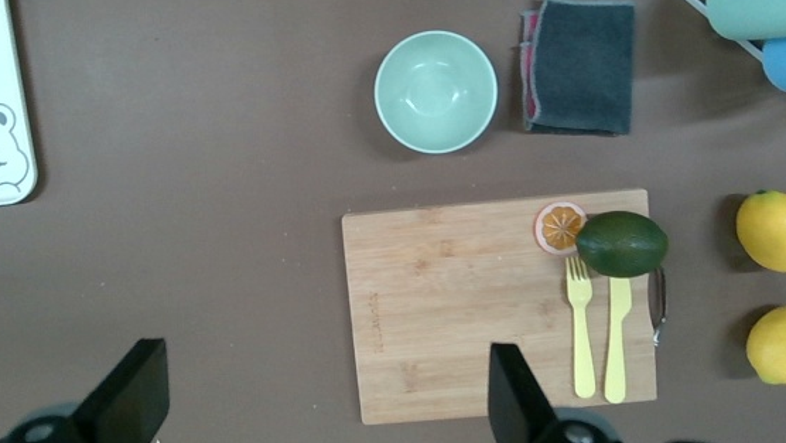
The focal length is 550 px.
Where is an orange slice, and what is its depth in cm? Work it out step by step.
Position in the image: (559, 221)
Edge pixels: (548, 252), (566, 203)
Size in pixels = sqrt((566 - 548)^2 + (252 - 203)^2) = 52 px
Actual size: about 5.6 cm
Depth = focal length * actual size / size in pixels = 550 * 5.6 / 52 = 59.2 cm
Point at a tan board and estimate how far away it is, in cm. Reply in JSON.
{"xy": [446, 280], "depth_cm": 59.0}
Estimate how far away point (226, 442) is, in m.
0.63
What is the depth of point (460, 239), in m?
0.59
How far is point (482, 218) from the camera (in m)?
0.58
